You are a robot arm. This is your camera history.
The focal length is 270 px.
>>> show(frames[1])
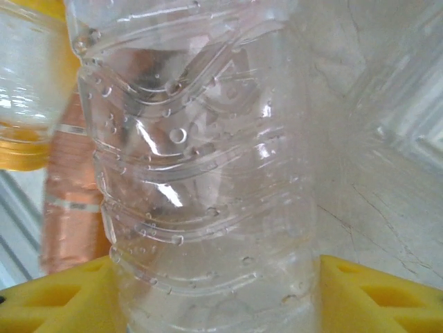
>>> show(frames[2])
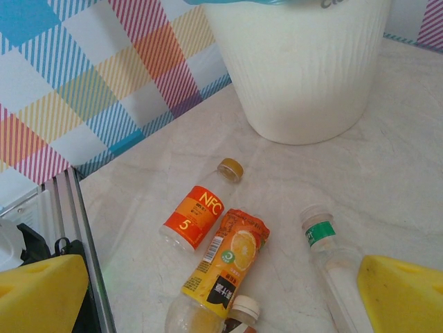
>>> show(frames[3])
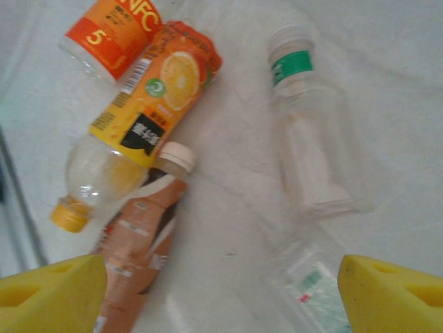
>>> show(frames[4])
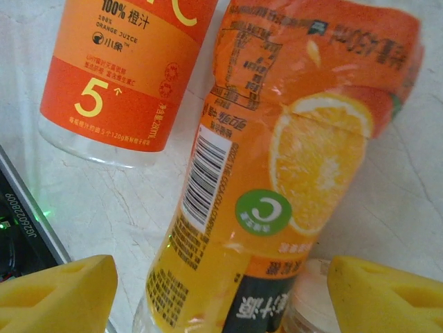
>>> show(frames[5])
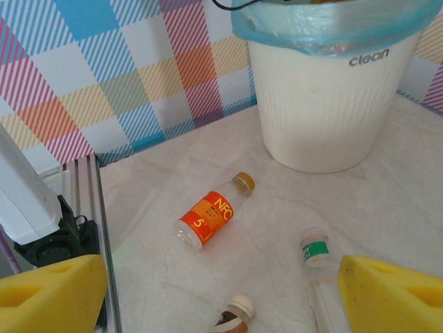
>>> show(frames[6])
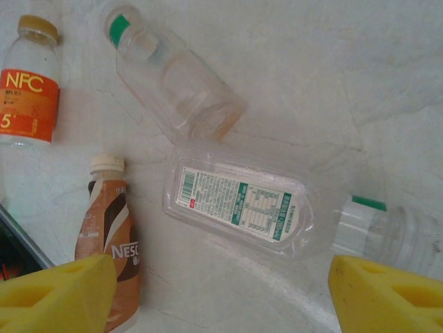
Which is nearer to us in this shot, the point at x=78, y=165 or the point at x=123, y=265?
The point at x=123, y=265.
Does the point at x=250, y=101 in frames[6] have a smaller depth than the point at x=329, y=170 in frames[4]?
No.
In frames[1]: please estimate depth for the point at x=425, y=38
Around 109 mm.
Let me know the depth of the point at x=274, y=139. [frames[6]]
Around 218 mm.
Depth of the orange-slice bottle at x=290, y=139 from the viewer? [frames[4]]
Around 74 mm.
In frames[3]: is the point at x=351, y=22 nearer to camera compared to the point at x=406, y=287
No.
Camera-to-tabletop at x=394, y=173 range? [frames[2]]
Around 382 mm.
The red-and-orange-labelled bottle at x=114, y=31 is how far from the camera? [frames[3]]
Around 240 mm.
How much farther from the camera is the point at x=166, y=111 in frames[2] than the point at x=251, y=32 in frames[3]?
387 mm.
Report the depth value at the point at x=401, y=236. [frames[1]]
Around 122 mm.
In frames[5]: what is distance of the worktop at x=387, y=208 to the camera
Around 441 mm.
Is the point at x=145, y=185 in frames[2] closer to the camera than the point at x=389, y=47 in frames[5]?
No.
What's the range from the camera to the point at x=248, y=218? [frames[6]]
Around 162 mm.
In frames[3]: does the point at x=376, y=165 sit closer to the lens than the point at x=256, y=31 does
Yes.
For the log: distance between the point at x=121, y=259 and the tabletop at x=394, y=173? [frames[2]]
Around 431 mm.
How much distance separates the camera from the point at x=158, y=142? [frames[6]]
Around 273 mm.
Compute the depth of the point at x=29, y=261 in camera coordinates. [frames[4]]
Around 230 mm.
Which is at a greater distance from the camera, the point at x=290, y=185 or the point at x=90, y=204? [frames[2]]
The point at x=90, y=204.
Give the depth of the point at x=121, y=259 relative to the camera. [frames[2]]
Around 434 mm.
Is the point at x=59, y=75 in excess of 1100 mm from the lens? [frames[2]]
No.
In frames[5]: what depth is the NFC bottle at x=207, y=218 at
Around 419 mm.
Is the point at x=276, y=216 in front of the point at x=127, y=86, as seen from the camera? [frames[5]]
Yes.
